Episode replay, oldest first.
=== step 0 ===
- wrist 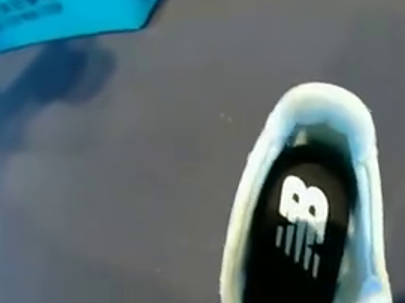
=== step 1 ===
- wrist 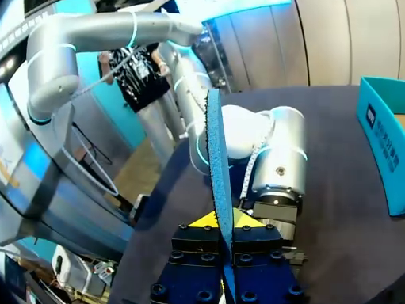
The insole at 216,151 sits 3.4 inches from the camera.
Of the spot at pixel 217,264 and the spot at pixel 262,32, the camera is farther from the spot at pixel 262,32.
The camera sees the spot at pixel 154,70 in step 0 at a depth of 11.6 inches.
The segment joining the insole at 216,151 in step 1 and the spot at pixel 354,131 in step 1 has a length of 19.5 inches.
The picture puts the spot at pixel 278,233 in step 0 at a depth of 7.1 inches.
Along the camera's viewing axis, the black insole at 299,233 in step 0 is 7.0 inches out.
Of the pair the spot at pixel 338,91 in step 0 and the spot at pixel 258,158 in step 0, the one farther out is the spot at pixel 258,158 in step 0.
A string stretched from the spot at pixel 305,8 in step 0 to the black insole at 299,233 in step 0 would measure 9.2 inches.
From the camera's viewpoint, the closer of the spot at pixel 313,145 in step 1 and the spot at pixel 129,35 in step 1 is the spot at pixel 129,35 in step 1.
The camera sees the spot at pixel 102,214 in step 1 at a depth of 24.7 inches.
